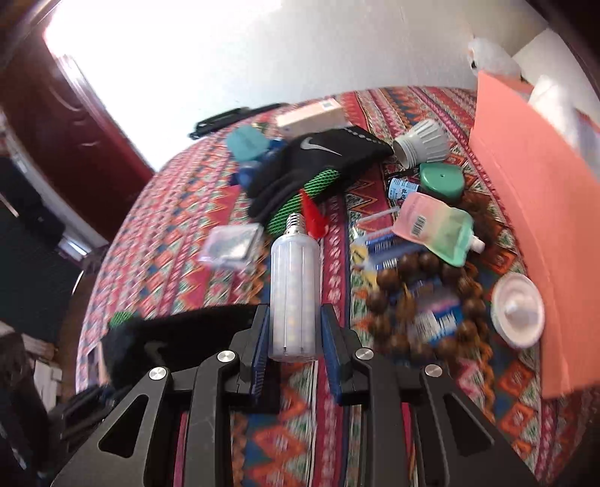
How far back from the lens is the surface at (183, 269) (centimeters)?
Its depth is about 29.5 cm.

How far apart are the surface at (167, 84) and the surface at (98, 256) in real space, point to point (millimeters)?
I get 1670 mm.

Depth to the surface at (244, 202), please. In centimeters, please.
The camera is 32.7 cm from the surface at (244, 202).

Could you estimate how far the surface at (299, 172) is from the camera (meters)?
I'd estimate 0.266 m.

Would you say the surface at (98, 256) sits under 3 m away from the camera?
yes

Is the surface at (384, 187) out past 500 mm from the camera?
no

